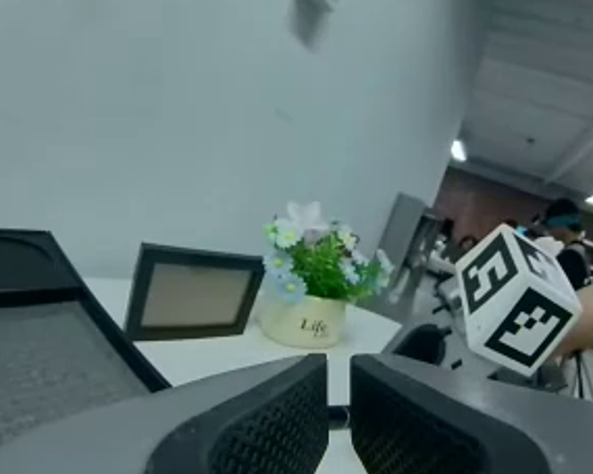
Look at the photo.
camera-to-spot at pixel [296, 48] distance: 549mm
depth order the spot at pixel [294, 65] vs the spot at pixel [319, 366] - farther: The spot at pixel [294, 65]
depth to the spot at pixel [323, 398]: 103mm
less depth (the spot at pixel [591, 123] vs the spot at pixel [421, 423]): The spot at pixel [421, 423]
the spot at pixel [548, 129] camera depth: 2896mm
